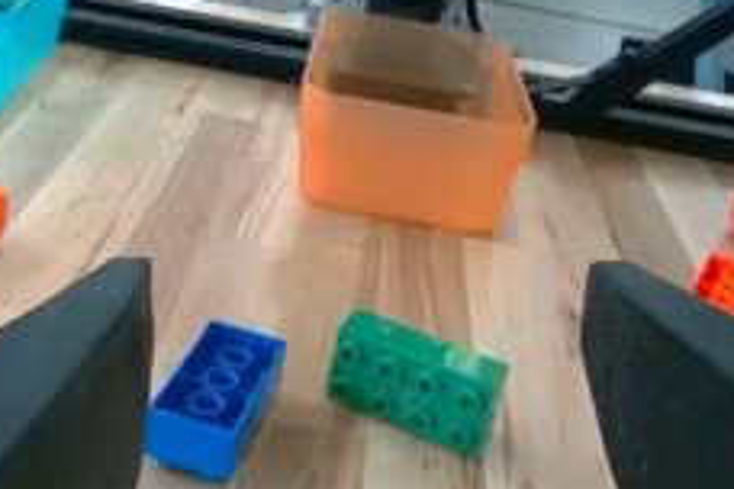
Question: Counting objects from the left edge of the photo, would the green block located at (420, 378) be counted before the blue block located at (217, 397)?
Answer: No.

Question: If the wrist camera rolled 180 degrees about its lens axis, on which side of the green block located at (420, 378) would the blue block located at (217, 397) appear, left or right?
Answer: Right.

